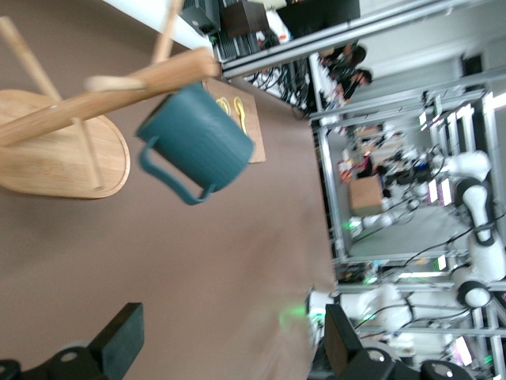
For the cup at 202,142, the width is 9.0 cm.
